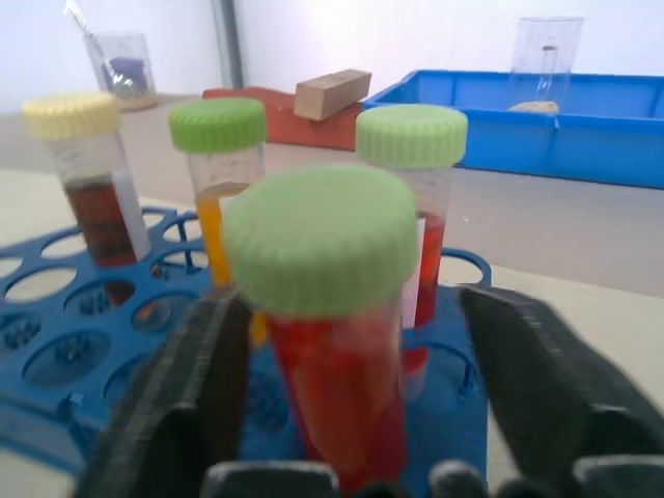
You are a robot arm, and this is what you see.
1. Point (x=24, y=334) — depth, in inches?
Approx. 6.4 inches
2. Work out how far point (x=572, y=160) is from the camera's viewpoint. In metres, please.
Approx. 0.356 metres
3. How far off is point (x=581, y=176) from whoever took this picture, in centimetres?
Approx. 36.2 centimetres
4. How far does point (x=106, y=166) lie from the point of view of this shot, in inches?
Approx. 6.8 inches
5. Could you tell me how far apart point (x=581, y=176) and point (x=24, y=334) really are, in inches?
Approx. 16.3 inches
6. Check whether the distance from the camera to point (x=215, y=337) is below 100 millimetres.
Yes
